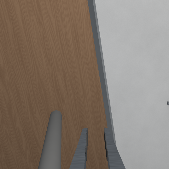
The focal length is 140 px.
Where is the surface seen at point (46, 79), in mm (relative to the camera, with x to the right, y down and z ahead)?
(-282, -34, 1056)

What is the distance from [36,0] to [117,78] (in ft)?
3.349

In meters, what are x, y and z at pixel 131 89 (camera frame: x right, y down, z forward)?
(0.063, 0.007, 0.188)

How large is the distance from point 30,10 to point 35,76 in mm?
443

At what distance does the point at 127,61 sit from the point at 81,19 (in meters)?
0.949

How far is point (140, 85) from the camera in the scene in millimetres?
189

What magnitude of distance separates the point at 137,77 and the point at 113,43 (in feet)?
0.183

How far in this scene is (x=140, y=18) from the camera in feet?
0.569

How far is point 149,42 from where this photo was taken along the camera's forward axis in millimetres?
181

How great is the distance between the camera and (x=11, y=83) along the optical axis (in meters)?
1.026

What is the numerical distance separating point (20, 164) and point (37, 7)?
3.869ft

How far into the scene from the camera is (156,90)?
19.5 cm

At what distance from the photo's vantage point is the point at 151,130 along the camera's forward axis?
20.5 centimetres

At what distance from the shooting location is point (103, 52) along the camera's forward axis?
174mm

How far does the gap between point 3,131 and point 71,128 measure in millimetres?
506

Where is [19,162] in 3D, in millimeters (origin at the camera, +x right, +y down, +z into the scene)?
(-508, 615, 1137)

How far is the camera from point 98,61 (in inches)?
7.78

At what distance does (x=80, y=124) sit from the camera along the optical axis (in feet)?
3.800
